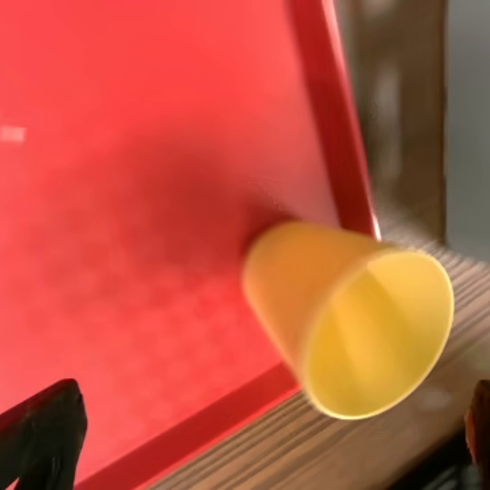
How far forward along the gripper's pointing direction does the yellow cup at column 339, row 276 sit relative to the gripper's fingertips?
~66mm

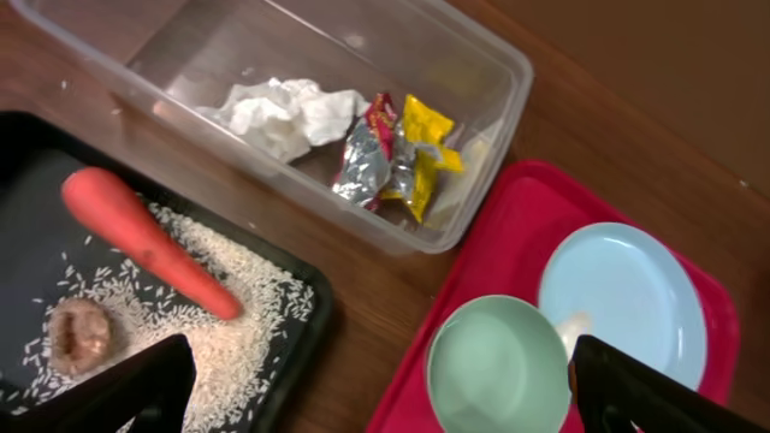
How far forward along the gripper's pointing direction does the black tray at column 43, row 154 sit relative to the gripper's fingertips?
~218mm

